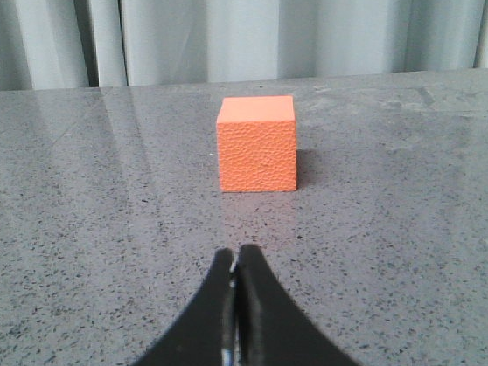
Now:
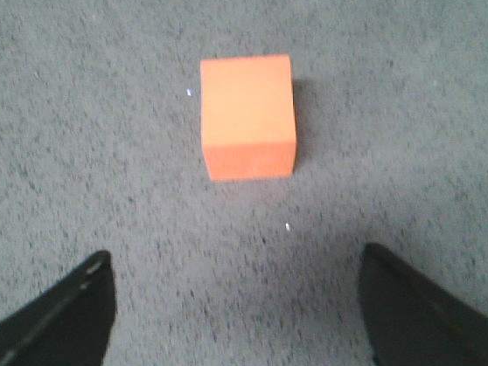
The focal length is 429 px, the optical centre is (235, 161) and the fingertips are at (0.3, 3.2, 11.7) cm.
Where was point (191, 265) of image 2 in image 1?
[190, 237]
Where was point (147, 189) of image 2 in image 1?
[161, 195]
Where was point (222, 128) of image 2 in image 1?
[235, 116]
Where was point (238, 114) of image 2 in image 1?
[249, 111]
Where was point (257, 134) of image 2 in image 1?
[263, 117]
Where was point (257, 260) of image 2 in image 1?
[257, 235]
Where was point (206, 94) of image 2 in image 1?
[226, 106]
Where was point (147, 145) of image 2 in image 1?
[168, 175]
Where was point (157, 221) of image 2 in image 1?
[165, 212]
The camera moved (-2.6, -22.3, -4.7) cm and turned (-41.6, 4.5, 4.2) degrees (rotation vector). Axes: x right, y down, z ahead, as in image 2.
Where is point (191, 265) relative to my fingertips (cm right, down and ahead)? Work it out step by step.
Match in image 1: (190, 237)
Lens distortion: small
Without the rotation = (190, 237) rotated by (41.6, -4.5, -4.2) degrees = (138, -98)
Disparity in y = -98 - 265 = -363 px
Pixels from centre = -98 - 161 = -259 px
Depth = (focal length × move down - pixels from centre × move ahead) / disparity = (429 × (-22.3) - (-259) × (-4.7)) / (-363) = (-9566.7 - 1217.3) / (-363) = -10784 / (-363) = 29.7 cm
Right of the camera = (x - centre x) × depth / focal length = (191 - 235) × 29.7 / 429 = -3.0 cm
Down from the camera = (y - centre y) × depth / focal length = (265 - 161) × 29.7 / 429 = 7.2 cm
From the fingertips = (right, down, depth) - fingertips = (-3.0, 7.2, 29.7) - (0.3, 3.2, 11.7) = (-3.3, 4.0, 18.0) cm
Between the fingers? no
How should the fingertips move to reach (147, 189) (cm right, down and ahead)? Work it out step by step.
Match in image 1: (161, 195)
Lens distortion: small
Without the rotation = (161, 195) rotated by (41.6, -4.5, -4.2) degrees = (91, -156)
Disparity in y = -156 - 189 = -345 px
Pixels from centre = -156 - 161 = -317 px
Depth = (focal length × move down - pixels from centre × move ahead) / disparity = (429 × (-22.3) - (-317) × (-4.7)) / (-345) = (-9566.7 - 1489.9) / (-345) = -11056.6 / (-345) = 32.0 cm
Right of the camera = (x - centre x) × depth / focal length = (147 - 235) × 32.0 / 429 = -6.6 cm
Down from the camera = (y - centre y) × depth / focal length = (189 - 161) × 32.0 / 429 = 2.1 cm
From the fingertips = (right, down, depth) - fingertips = (-6.6, 2.1, 32.0) - (0.3, 3.2, 11.7) = (-6.9, -1.1, 20.3) cm
Between the fingers? no
